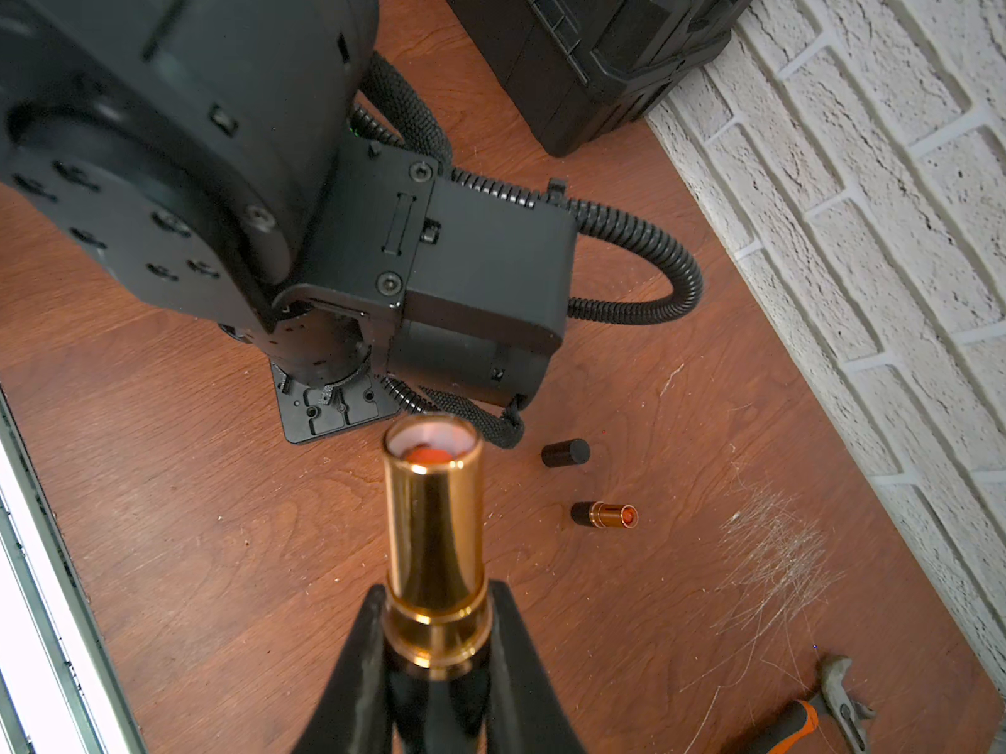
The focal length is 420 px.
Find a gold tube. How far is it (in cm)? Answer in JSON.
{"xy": [437, 621], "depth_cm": 6.9}
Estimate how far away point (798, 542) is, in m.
0.452
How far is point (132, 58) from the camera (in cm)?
6.5
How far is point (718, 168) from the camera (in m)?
0.533
